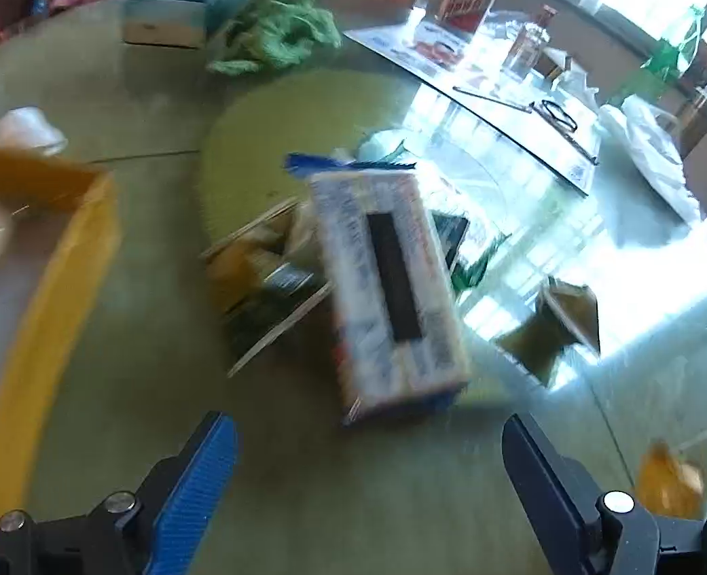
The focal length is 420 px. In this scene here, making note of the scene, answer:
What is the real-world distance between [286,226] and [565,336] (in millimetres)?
171

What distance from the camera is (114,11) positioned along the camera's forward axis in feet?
1.085

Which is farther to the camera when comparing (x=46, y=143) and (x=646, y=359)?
(x=646, y=359)

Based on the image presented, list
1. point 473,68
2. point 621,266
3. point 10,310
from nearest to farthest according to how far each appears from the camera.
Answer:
point 10,310
point 621,266
point 473,68

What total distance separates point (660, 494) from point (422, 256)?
0.603 ft

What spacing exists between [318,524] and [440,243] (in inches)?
5.75

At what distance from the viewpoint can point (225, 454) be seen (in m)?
0.105

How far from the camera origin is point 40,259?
15.6 centimetres

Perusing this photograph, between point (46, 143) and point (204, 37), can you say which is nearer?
point (46, 143)

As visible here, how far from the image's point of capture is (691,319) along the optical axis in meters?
0.334

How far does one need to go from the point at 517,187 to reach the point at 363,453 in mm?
252

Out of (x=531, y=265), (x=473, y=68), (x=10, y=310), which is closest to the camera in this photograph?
(x=10, y=310)

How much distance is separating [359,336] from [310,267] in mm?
33

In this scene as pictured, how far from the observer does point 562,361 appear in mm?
254

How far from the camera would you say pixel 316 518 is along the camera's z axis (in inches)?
6.59

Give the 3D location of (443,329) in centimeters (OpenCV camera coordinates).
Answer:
(3.8, 1.8, 17.6)

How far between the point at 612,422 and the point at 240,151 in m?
0.313

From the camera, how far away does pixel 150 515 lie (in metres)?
0.069

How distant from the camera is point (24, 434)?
10.5cm

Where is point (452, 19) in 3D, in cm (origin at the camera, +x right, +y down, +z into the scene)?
(16.6, -46.6, 60.3)

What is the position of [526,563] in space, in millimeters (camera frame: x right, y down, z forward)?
(92, 148, 175)

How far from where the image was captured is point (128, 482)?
0.492 feet
